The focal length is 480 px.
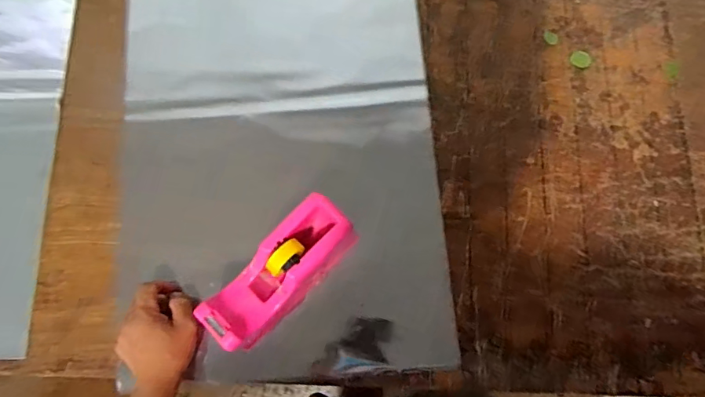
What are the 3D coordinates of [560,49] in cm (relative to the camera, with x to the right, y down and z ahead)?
(29.6, -21.3, 68.7)

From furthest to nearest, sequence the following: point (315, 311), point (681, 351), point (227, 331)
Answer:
point (315, 311), point (681, 351), point (227, 331)

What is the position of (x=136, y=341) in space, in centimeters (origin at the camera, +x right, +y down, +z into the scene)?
(-25.1, 16.6, 56.0)

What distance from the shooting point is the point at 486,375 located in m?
0.588

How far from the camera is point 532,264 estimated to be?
619 mm

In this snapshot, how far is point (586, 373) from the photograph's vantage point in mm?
587

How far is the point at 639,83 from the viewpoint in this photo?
67.2cm

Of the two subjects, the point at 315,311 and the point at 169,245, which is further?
the point at 315,311

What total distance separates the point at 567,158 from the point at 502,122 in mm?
98

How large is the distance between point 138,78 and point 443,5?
1.511ft

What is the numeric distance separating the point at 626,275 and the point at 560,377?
15.6 cm

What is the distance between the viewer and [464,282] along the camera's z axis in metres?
0.616

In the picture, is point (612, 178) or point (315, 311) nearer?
point (612, 178)

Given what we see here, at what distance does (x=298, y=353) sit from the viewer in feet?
4.313

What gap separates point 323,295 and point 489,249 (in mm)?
794

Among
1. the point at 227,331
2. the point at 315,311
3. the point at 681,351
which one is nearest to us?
the point at 227,331

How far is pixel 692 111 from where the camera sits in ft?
2.178

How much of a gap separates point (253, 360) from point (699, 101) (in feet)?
3.805

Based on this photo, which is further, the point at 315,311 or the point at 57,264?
the point at 315,311

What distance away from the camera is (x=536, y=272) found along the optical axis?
61.8 centimetres

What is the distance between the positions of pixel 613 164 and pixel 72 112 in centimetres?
75.1

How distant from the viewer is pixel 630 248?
0.623 metres

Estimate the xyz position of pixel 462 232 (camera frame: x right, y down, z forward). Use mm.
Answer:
(143, 45, 631)
